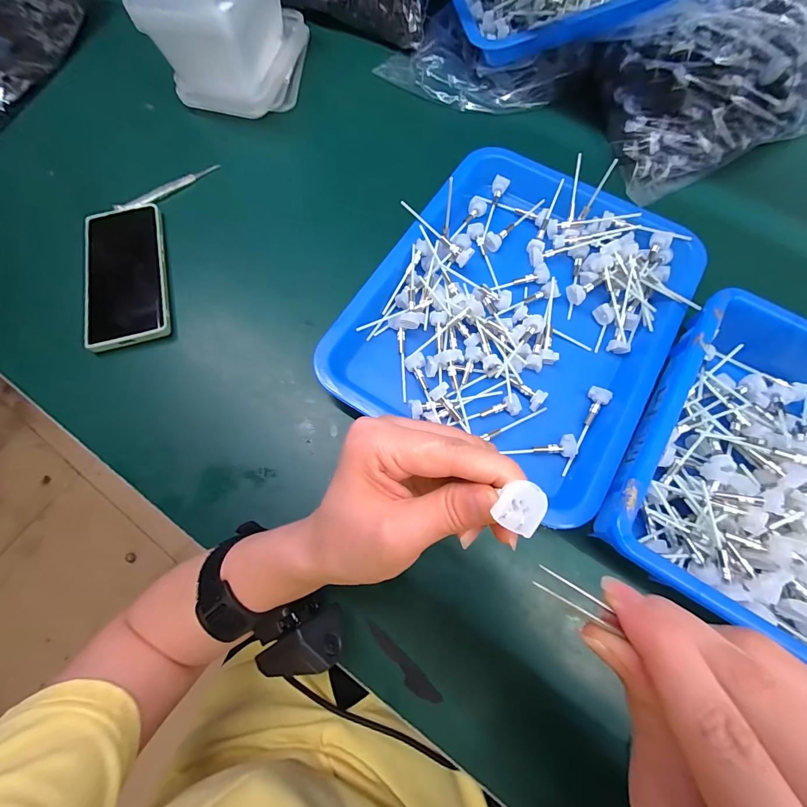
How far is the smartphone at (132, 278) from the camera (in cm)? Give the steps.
Edge pixels: (117, 210), (129, 345)
Physical size across the view ~ 13.4 cm
Size in the image = sqrt((129 - 117)**2 + (345 - 210)**2) = 136 px
Focal length ~ 360 px
Distance from the camera = focal length * physical size / size in the image = 360 * 13.4 / 136 = 35.5 cm
